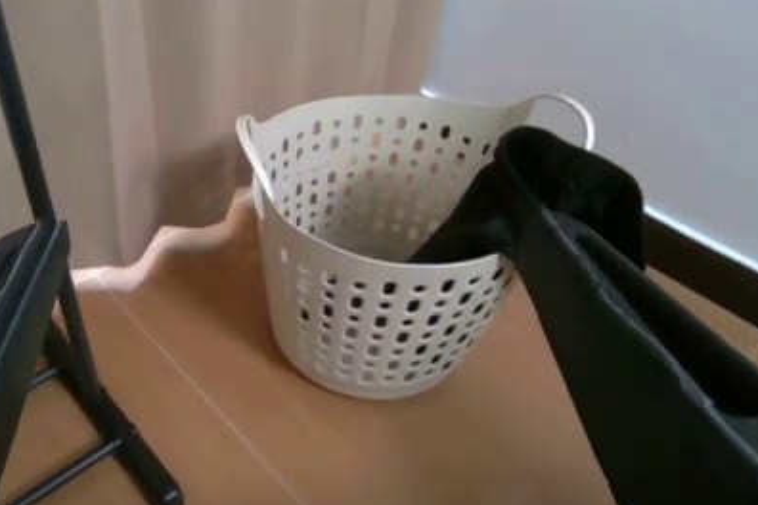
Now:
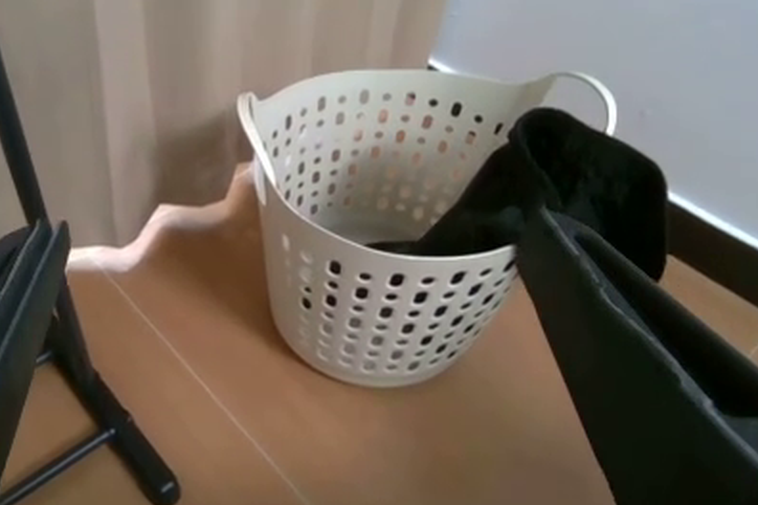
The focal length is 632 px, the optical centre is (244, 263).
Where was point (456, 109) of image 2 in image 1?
[445, 132]
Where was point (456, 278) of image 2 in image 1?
[446, 286]
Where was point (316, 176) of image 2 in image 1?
[314, 198]
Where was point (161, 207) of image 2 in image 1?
[164, 229]
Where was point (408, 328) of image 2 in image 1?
[403, 337]
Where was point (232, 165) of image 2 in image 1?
[231, 189]
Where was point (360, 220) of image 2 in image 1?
[358, 241]
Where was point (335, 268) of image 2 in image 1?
[331, 278]
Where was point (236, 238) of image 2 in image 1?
[237, 258]
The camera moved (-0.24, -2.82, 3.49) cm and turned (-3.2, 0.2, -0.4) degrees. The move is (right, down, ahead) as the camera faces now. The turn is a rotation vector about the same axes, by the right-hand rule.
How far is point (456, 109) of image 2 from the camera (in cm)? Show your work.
Same point in image 1: (445, 132)
Lens distortion: small
With the camera's turn undone = (445, 132) rotated by (3.2, -0.2, 0.4) degrees = (446, 96)
Shift in y = 96 − 109 = -13 px
Pixels from centre = 96 − 263 = -167 px
Depth = (focal length × move down − pixels from centre × move ahead) / shift = (632 × (-2.82) − (-167) × 3.49) / (-13) = (-1782.24 − (-582.83)) / (-13) = -1199.41 / (-13) = 92.3 cm
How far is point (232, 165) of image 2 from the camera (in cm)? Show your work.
Same point in image 1: (231, 189)
Lens distortion: small
With the camera's turn undone = (231, 189) rotated by (3.2, -0.2, 0.4) degrees = (229, 153)
Shift in y = 153 − 165 = -12 px
Pixels from centre = 153 − 263 = -110 px
Depth = (focal length × move down − pixels from centre × move ahead) / shift = (632 × (-2.82) − (-110) × 3.49) / (-12) = (-1782.24 − (-383.9)) / (-12) = -1398.34 / (-12) = 116.5 cm
